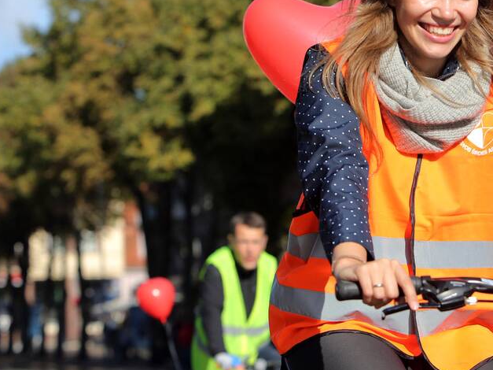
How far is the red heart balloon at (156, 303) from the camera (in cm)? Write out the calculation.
Edges: (160, 276), (161, 323)
Real span ≈ 28.6 cm
Apparent span = √((161 - 160)² + (323 - 276)²) = 47 px
Focal length ≈ 1270 px
Depth = focal length · real span / apparent span = 1270 · 28.6 / 47 = 772.8 cm
